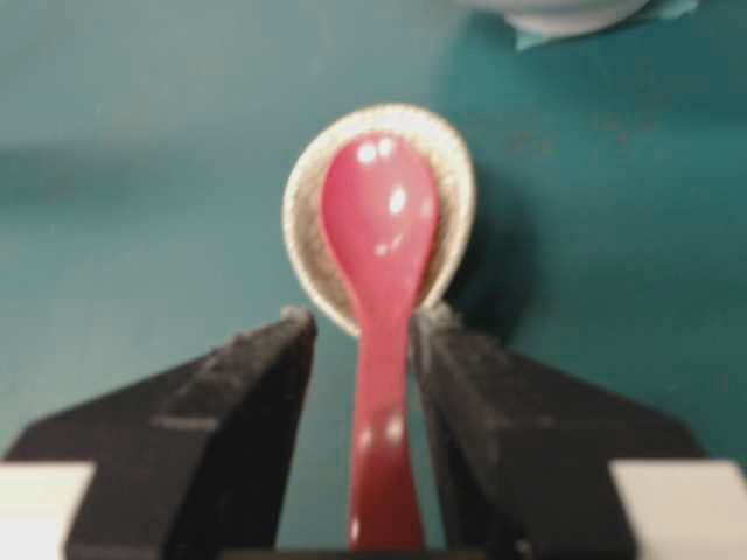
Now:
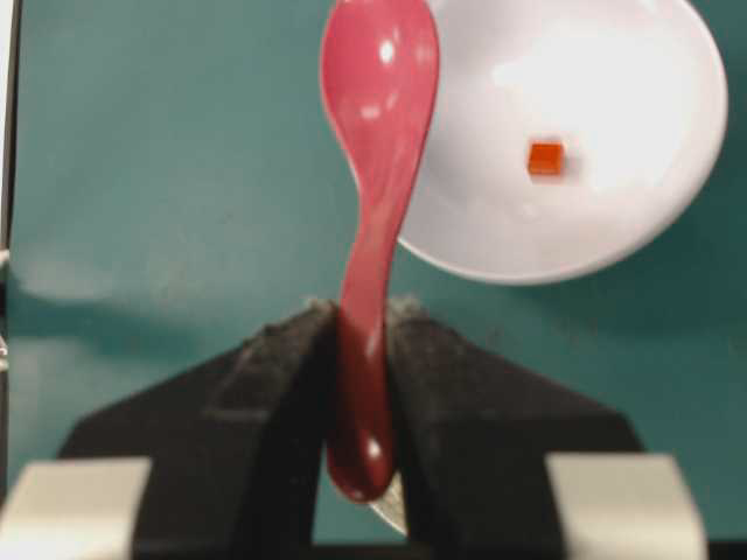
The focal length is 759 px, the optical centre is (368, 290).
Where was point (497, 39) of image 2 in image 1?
out of view
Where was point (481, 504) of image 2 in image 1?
on the gripper
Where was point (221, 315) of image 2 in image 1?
[194, 116]
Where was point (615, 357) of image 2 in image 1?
[693, 101]
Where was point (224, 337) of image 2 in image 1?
[194, 137]
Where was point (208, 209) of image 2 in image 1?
[201, 23]
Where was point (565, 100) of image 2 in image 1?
out of view
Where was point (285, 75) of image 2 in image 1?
out of view
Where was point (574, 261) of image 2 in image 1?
out of view
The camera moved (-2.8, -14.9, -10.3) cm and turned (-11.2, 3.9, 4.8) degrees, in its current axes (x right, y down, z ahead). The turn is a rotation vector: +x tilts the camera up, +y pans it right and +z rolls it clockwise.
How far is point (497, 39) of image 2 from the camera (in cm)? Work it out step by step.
Same point in image 1: out of view, so can't triangulate
Depth by eye: about 38.5 cm
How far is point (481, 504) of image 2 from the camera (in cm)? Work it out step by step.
Same point in image 1: it moves with the camera, so can't triangulate
Depth by eye: about 7.3 cm
